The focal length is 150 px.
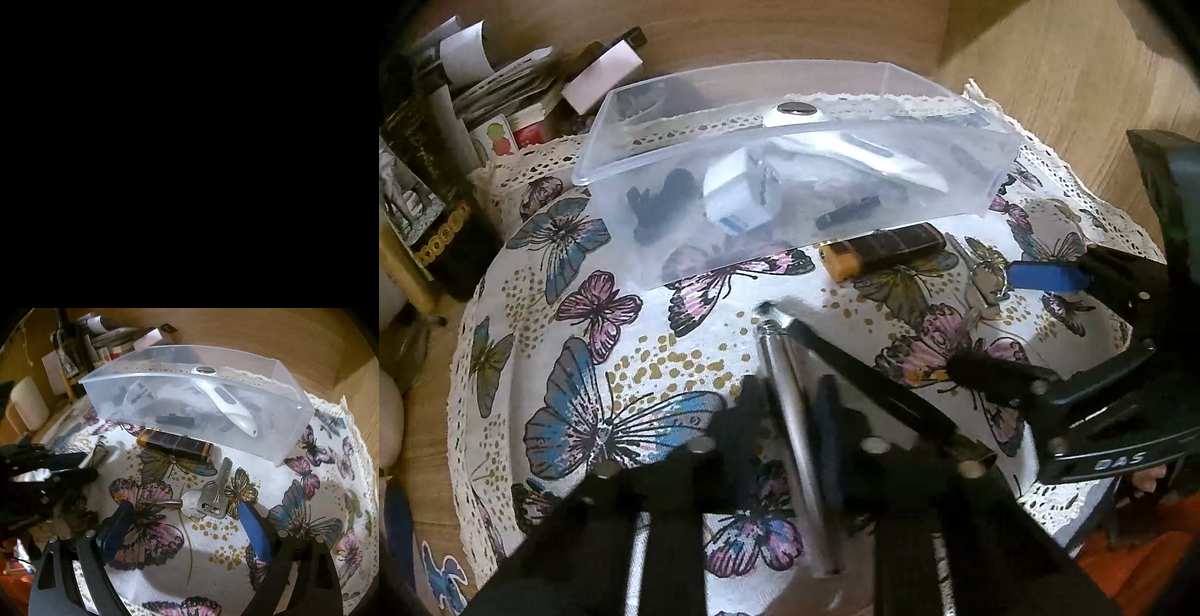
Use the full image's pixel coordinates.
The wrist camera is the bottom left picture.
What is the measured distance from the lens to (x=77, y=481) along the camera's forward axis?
111 millimetres

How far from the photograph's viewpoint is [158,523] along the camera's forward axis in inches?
4.31

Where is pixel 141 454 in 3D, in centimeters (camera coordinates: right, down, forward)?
(-4.7, -1.1, 14.9)

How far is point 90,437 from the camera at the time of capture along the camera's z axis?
0.558 feet

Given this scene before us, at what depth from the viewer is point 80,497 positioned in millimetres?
120

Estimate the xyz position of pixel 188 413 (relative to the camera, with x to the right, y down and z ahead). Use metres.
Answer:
(0.002, -0.048, 0.132)

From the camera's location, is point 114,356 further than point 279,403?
Yes

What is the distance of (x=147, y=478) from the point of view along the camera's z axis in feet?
0.438

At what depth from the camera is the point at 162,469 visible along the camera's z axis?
138 millimetres

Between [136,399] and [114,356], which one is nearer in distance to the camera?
[136,399]

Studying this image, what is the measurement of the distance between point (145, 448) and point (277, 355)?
1.162 feet

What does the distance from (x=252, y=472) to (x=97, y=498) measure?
0.153 metres

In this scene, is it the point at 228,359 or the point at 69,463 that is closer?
the point at 69,463

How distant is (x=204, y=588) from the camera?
0.077 m

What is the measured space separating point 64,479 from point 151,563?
0.105 metres

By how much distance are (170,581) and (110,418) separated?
205 mm

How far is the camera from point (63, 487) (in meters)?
0.098
